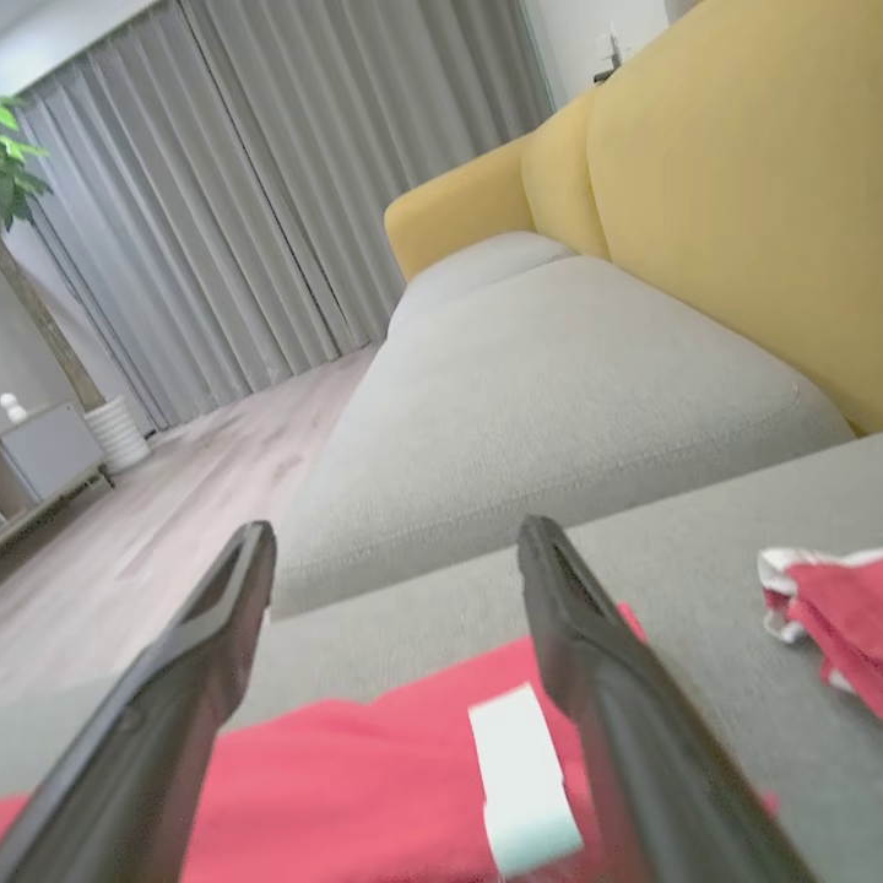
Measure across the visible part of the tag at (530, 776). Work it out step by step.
Actual size ≈ 2.5 cm
Edges: (485, 790), (561, 768)
Size in the image = √((561 - 485)² + (790 - 768)²) = 79 px
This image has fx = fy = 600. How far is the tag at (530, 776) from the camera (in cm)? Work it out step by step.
Depth = focal length · actual size / size in the image = 600 · 2.5 / 79 = 19.0 cm
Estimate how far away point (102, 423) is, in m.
3.153
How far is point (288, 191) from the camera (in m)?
3.340
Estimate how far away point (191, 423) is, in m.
3.870
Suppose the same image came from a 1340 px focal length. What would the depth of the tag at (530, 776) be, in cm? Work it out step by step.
Depth = focal length · actual size / size in the image = 1340 · 2.5 / 79 = 42.4 cm
